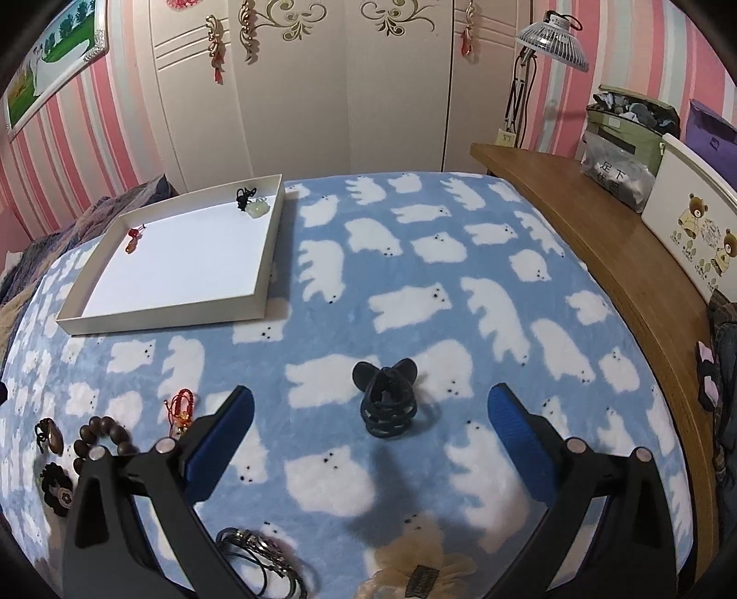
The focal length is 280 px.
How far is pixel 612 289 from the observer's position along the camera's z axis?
288 millimetres

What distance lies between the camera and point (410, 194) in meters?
0.382

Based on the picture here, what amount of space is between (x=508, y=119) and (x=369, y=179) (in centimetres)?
81.4

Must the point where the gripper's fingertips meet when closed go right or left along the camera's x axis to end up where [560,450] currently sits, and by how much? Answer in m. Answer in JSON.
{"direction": "right", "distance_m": 0.055}

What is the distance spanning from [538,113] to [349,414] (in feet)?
4.511

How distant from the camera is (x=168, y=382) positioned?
202 mm

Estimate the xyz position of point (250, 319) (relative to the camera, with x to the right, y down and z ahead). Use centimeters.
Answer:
(-11.2, 1.6, 24.9)

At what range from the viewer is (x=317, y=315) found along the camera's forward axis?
0.252 m

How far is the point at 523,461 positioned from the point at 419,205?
1.121ft

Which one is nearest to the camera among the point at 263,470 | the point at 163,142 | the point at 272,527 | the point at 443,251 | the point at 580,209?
the point at 272,527

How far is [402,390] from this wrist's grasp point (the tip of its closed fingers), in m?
0.042

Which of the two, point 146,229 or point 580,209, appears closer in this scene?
point 146,229

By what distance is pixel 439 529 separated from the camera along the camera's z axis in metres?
0.138

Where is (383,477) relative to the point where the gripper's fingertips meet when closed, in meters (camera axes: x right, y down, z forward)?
(0.009, 0.081, 0.035)

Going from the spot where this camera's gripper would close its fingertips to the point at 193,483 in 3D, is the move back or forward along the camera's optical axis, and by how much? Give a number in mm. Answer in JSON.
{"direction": "back", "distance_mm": 73}

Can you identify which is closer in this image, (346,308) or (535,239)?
(346,308)

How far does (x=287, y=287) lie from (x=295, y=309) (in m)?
0.031

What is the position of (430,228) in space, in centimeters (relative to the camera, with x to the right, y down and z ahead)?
(7.3, -8.9, 32.7)

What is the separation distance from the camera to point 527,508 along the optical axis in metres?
0.138

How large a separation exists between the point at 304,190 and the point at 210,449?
0.395 m

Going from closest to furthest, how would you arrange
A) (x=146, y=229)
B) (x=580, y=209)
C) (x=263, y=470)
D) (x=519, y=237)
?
(x=263, y=470), (x=519, y=237), (x=146, y=229), (x=580, y=209)

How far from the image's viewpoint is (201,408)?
191 millimetres

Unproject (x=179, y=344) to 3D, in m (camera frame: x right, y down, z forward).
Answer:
(-0.184, 0.041, 0.229)

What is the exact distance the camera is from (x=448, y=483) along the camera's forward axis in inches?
6.27

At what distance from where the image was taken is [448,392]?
203mm

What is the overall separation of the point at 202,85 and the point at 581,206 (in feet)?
3.956
